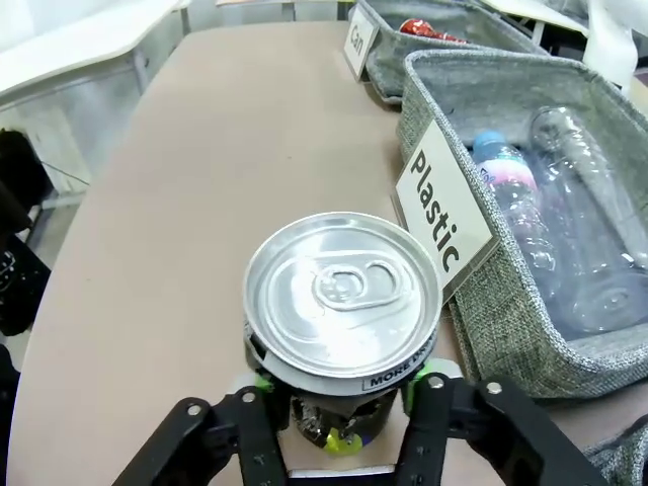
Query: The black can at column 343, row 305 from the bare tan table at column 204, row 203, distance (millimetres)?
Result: Approx. 229 mm.
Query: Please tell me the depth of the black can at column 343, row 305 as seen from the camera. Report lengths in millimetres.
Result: Approx. 109 mm.
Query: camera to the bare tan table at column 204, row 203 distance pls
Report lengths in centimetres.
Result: Approx. 30.2 cm.
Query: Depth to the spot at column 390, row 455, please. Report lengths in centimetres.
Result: Approx. 17.9 cm.
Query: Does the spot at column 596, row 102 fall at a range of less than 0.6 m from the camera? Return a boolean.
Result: True
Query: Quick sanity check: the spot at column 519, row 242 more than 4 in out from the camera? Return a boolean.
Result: True
